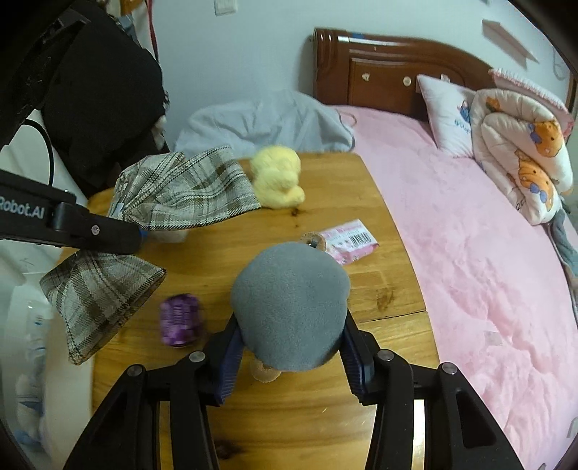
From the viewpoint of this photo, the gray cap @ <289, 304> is 0.10 metres away.
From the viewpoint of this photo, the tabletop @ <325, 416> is 0.16 metres away.
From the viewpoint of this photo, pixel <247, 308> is 0.10 metres away.
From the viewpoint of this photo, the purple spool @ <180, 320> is 0.20 metres away.
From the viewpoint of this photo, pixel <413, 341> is 0.19 metres away.
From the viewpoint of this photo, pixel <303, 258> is 0.11 metres away.
